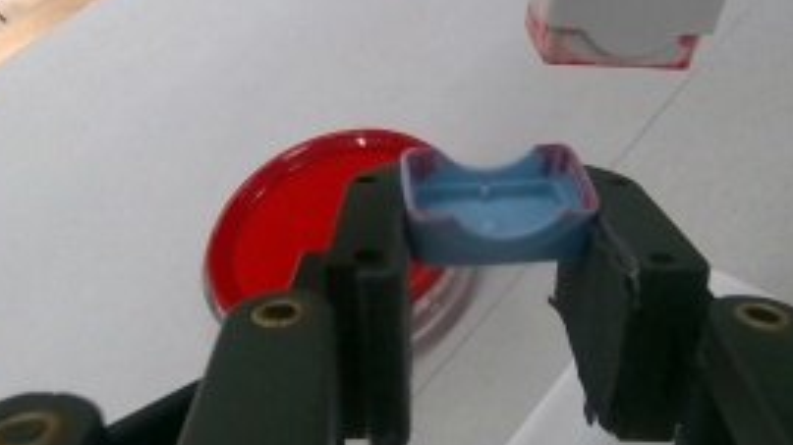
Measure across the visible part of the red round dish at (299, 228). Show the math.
Physical size ≈ 6.7 cm
Opposite edges: (211, 289), (369, 131)
Apparent size = sqrt((369 - 211)^2 + (289 - 131)^2) = 223 px
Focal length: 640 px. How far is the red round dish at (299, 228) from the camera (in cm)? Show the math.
Distance = focal length * physical size / apparent size = 640 * 6.7 / 223 = 19.2 cm
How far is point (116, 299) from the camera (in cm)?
20.3
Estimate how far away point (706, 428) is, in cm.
7.9
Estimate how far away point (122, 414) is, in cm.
17.7
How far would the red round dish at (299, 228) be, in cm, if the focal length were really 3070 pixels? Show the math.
Distance = focal length * physical size / apparent size = 3070 * 6.7 / 223 = 92.2 cm
